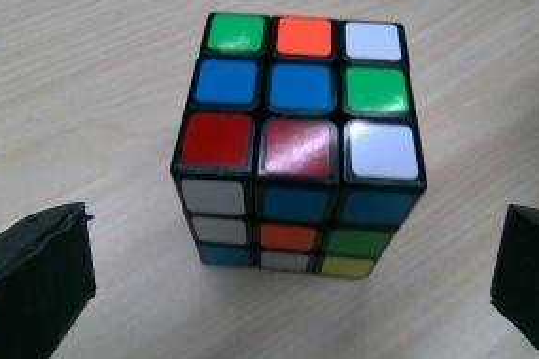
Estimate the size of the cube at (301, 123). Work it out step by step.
True size ≈ 7.6 cm
Opposite edges: (292, 271), (309, 18)
Size in pixels = sqrt((309 - 292)^2 + (271 - 18)^2) = 254 px
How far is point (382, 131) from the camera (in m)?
0.095
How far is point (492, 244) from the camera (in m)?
0.143
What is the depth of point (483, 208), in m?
0.149
